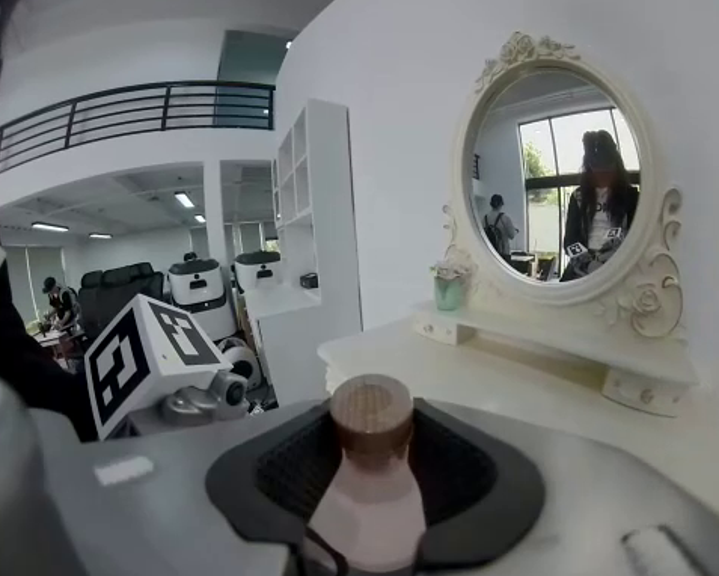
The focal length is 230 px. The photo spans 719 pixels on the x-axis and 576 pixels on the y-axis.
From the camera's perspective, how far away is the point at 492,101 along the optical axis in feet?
1.551

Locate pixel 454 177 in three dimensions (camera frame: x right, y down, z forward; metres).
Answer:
(0.283, -0.337, 0.612)

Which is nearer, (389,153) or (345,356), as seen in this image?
(345,356)

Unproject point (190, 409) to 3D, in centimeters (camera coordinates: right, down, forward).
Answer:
(-10.5, 7.4, 11.4)

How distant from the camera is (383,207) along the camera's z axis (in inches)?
40.22

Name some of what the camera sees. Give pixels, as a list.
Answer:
- small container [370,499]
- oval mirror [566,180]

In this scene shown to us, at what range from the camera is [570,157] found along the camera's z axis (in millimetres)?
368

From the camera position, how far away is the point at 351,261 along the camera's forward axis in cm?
129.7

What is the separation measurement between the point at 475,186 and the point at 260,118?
375.7 cm

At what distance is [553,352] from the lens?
17.49 inches

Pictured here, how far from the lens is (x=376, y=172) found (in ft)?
3.369

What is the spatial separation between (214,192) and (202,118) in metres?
1.358

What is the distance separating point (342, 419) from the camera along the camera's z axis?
0.289ft

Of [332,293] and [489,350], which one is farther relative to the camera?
[332,293]

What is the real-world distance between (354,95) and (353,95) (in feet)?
0.069

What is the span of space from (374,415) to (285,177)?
1.822 m

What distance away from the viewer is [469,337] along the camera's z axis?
61.7 centimetres

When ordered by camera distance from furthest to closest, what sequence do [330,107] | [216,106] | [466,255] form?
[216,106], [330,107], [466,255]
